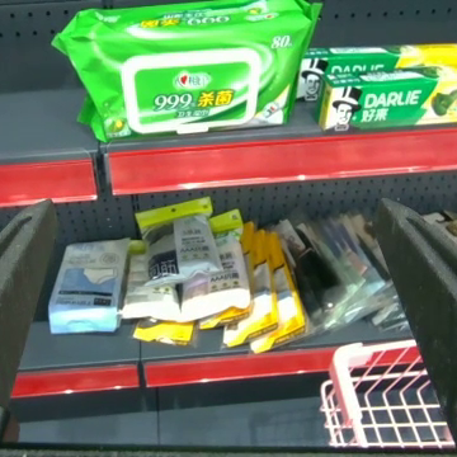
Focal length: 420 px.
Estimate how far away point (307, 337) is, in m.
0.654
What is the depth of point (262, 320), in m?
0.647
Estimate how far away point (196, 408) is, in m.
0.956
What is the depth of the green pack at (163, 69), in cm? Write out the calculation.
Real size ≈ 18.2 cm
Edge pixels: (79, 76), (300, 60)
Apparent size = sqrt((300 - 79)^2 + (76 - 60)^2) = 222 px
Distance from the camera = focal length * real size / apparent size = 420 * 18.2 / 222 = 34.4 cm
